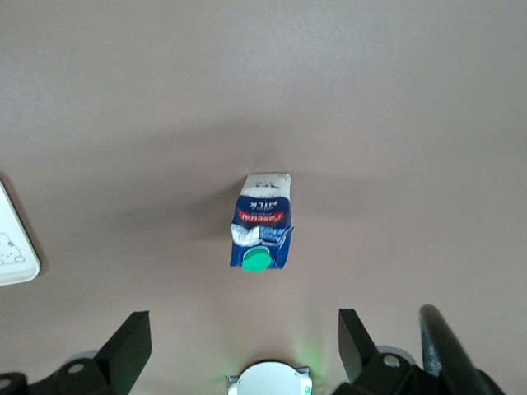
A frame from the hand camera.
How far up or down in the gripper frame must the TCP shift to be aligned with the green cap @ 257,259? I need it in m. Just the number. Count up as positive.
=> -0.04
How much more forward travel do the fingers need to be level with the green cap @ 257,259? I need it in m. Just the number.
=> 0.21
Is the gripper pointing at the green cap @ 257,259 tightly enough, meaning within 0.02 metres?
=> no
